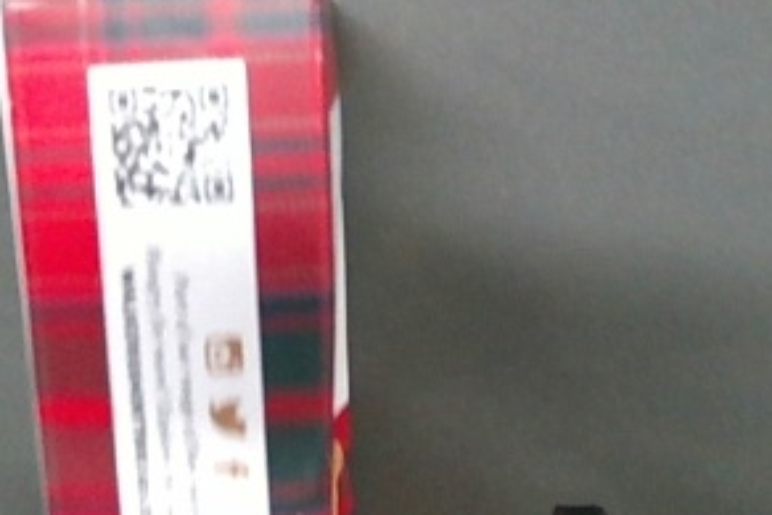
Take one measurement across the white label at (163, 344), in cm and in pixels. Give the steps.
Actual size: about 2.0 cm
Endpoints: (107, 348), (257, 340)
Size in pixels = sqrt((257 - 107)^2 + (348 - 340)^2) = 150 px
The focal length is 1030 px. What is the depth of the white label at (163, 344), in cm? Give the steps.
Depth = focal length * actual size / size in pixels = 1030 * 2.0 / 150 = 13.7 cm
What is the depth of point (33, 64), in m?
0.127
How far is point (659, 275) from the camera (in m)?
0.226
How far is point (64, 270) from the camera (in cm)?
13.1
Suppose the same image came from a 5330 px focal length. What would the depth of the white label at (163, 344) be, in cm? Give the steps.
Depth = focal length * actual size / size in pixels = 5330 * 2.0 / 150 = 71.1 cm
